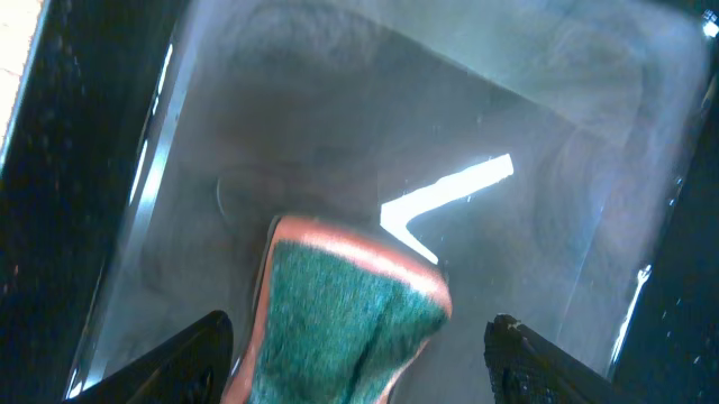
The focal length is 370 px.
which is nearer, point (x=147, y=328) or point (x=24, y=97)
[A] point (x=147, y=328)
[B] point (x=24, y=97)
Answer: B
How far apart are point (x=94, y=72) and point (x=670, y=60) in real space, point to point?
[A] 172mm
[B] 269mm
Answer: A
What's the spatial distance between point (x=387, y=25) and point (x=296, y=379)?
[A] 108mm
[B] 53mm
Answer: A
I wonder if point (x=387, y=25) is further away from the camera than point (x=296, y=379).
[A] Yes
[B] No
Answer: A
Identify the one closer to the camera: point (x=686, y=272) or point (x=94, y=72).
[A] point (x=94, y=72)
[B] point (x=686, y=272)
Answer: A
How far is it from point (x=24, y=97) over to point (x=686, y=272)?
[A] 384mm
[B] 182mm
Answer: B
